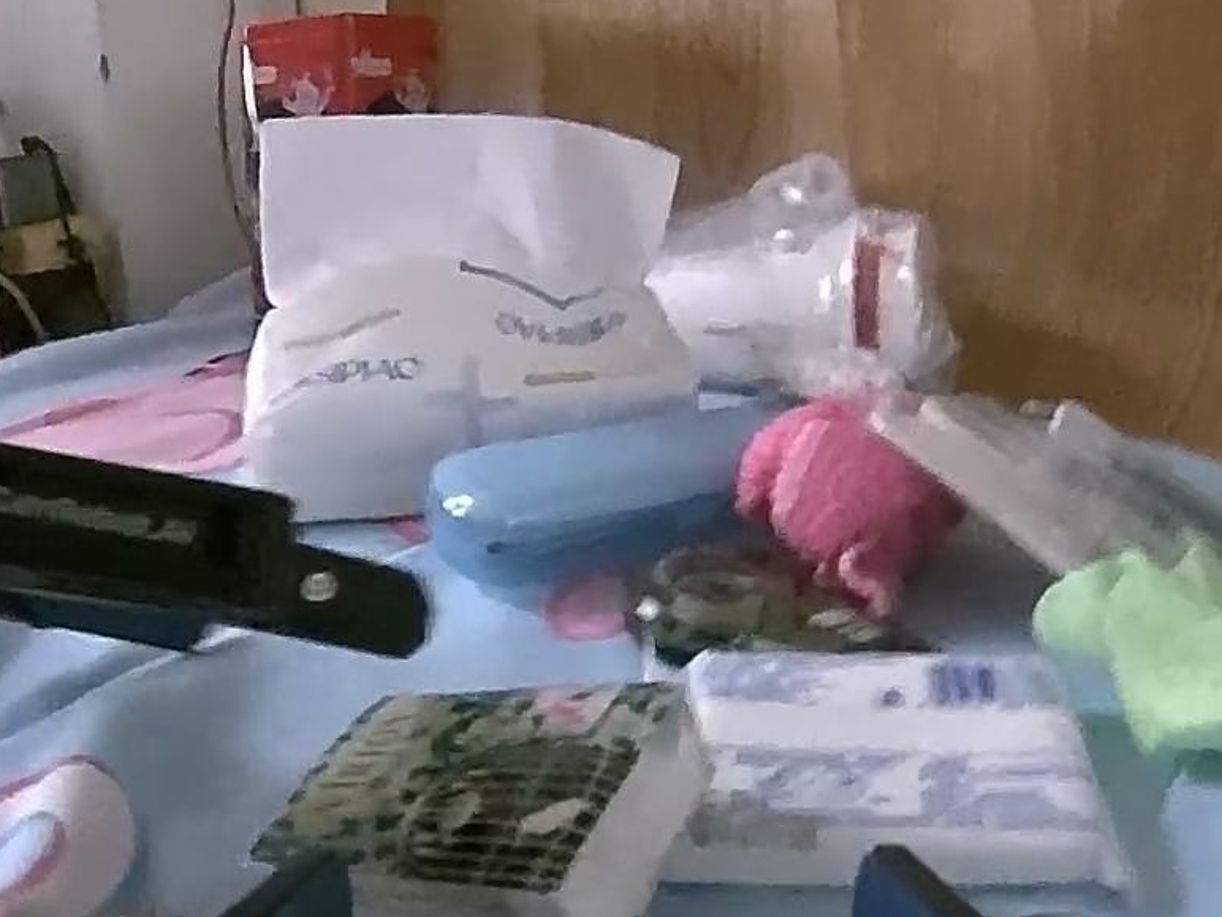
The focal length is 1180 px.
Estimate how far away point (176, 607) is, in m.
0.19
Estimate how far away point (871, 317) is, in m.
0.49
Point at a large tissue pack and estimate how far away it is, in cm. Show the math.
Position in the image: (455, 333)
Edges: (261, 317), (665, 317)
Apparent size = 665 − 261 = 404 px
Physical size ≈ 14.4 cm
Depth = focal length × physical size / apparent size = 1180 × 14.4 / 404 = 42.1 cm
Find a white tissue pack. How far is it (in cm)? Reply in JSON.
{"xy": [896, 775], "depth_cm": 23.4}
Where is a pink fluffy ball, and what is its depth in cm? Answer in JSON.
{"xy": [841, 501], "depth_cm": 31.2}
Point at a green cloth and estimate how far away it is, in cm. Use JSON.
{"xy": [1213, 634], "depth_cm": 25.4}
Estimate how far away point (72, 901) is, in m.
0.23
